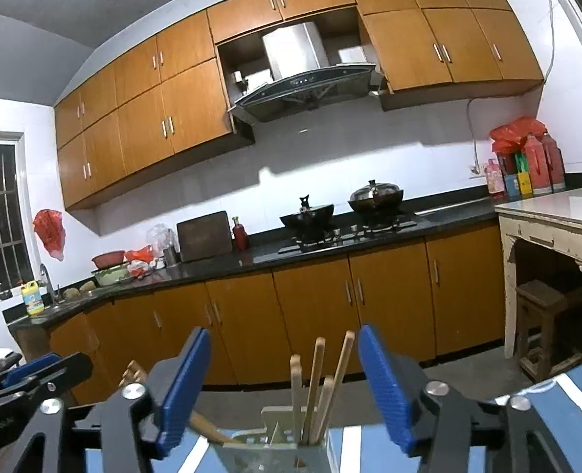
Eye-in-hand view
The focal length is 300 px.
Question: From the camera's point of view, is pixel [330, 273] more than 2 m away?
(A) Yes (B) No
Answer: B

